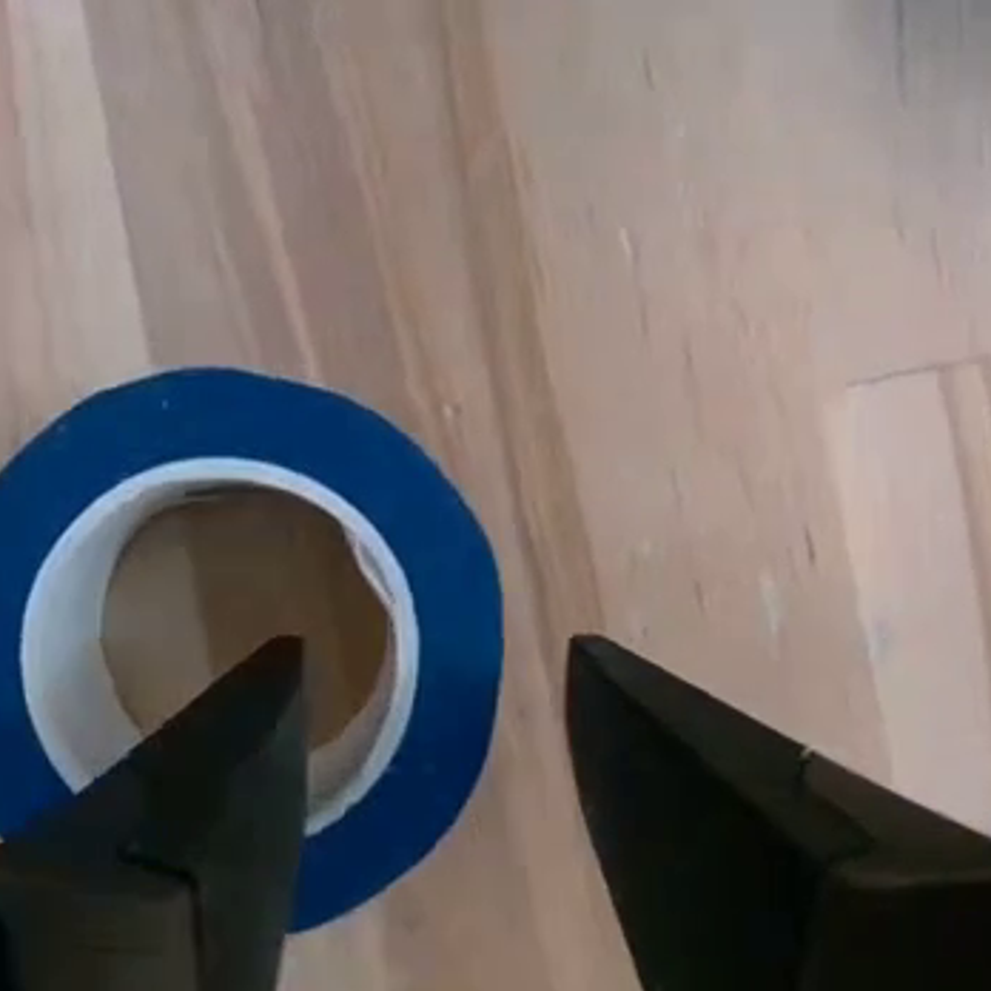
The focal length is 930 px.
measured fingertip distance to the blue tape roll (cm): 4
